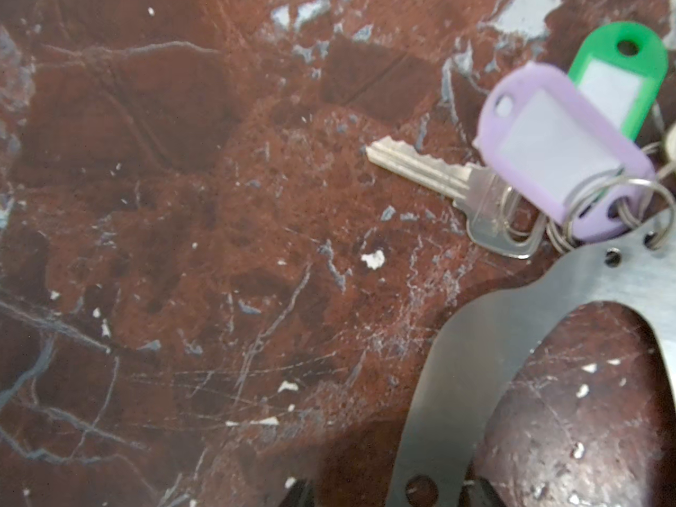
(1) Across the image, toward the green tag located at (x=615, y=77), which way does the silver key located at (x=423, y=165) need to go? Left or right?
Solution: right
(2) Seen from the wrist camera, is moving the lilac tag located at (x=561, y=148) toward the silver key located at (x=423, y=165) a move to the right or to the left?
Solution: left
(3) Based on this camera view, which vertical direction (up or down) moves the gripper away from the green tag located at (x=615, y=77)?
Solution: down
(4) To reach the silver key located at (x=423, y=165), which vertical direction in the picture must the green tag located at (x=615, y=77) travel?
Solution: down
(5) Would the fingertips undershoot the level of the green tag located at (x=615, y=77) were the gripper moved 9 centimeters forward along its axis?
Solution: no
